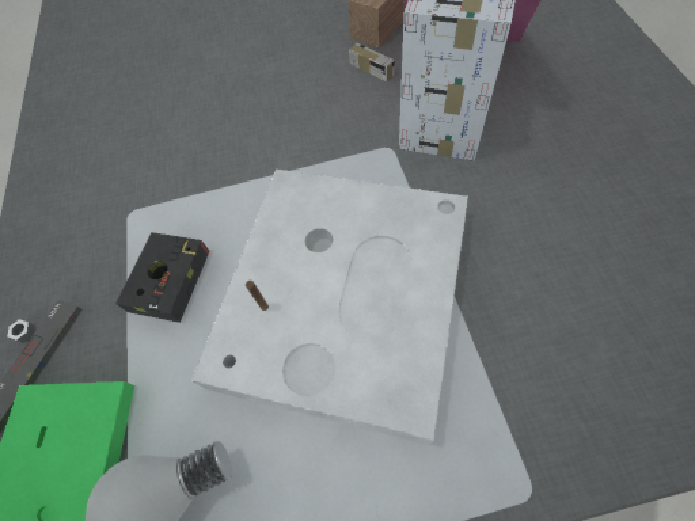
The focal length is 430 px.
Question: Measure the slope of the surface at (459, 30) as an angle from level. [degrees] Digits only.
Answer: 90

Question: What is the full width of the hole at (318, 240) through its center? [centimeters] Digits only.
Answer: 2

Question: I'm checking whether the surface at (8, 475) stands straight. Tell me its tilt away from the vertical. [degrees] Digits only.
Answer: 90

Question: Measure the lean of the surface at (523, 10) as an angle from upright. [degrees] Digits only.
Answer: 42

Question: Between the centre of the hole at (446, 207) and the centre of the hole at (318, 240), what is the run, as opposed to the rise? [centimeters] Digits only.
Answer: 11

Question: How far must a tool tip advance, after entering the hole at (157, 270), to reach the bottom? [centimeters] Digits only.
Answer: 2

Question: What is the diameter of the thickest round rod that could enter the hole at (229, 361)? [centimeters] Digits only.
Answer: 1

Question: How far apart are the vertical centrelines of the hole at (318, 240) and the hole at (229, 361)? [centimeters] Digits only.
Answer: 12

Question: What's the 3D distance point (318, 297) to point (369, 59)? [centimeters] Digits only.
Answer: 29

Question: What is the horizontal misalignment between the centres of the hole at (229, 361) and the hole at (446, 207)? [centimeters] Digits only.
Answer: 21

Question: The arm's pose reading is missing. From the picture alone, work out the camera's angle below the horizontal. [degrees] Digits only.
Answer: 61

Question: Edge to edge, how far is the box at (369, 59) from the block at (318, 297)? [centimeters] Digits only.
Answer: 16

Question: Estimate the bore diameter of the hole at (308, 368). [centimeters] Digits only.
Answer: 4

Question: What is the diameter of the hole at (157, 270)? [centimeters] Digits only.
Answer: 2

